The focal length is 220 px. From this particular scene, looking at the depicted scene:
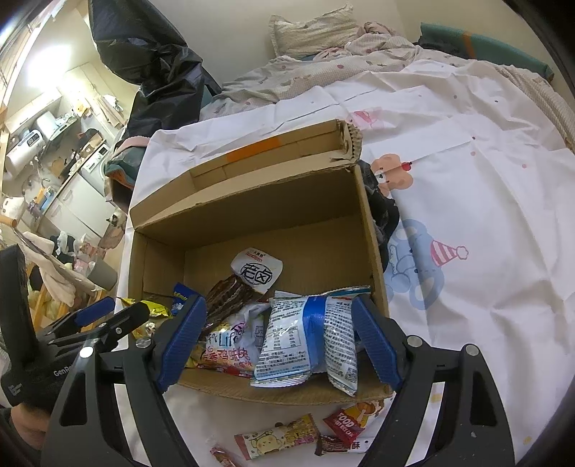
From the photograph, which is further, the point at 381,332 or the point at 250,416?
the point at 250,416

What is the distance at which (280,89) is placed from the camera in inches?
27.07

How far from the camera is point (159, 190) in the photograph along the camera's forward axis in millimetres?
309

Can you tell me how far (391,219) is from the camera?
26.0cm

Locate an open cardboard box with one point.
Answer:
(366, 230)

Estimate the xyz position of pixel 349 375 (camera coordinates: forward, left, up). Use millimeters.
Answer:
(130, -50, -97)

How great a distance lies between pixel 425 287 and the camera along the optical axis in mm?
205

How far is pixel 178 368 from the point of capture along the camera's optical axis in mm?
73

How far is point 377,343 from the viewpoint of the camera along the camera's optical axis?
0.079 m

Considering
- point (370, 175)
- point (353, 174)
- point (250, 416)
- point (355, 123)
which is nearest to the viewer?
point (353, 174)

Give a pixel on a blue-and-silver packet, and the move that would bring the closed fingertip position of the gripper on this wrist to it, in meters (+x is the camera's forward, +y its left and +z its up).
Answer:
(308, 341), offset (0.023, -0.021, -0.040)

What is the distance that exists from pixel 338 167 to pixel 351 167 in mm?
10

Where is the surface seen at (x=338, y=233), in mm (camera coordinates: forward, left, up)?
(251, -70, 7)

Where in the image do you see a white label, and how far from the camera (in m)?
[257,270], 0.258 m

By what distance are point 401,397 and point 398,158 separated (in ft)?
1.216

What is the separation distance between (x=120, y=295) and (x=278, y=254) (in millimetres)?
365

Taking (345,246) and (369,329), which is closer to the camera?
(369,329)

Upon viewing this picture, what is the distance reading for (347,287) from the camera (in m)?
0.215

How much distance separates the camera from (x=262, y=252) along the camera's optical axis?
0.886 feet

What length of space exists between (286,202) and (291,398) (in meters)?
0.176

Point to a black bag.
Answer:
(151,54)

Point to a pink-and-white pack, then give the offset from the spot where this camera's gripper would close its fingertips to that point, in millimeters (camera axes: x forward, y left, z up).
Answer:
(230, 345), offset (76, 51, -72)
